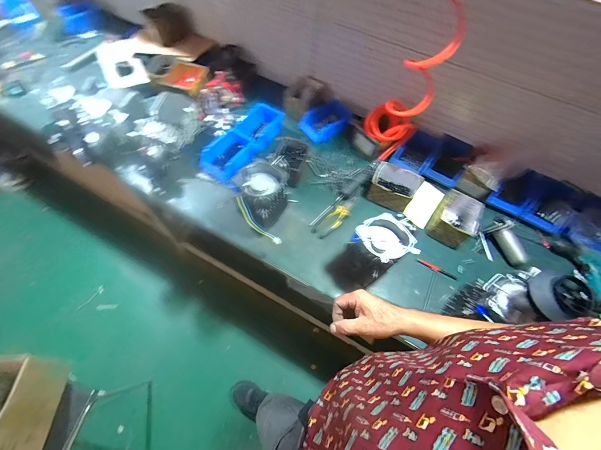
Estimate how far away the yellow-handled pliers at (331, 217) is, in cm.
90.6
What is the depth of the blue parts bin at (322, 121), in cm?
109.3
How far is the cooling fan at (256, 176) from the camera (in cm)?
72.9
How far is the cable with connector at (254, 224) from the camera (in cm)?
73.7
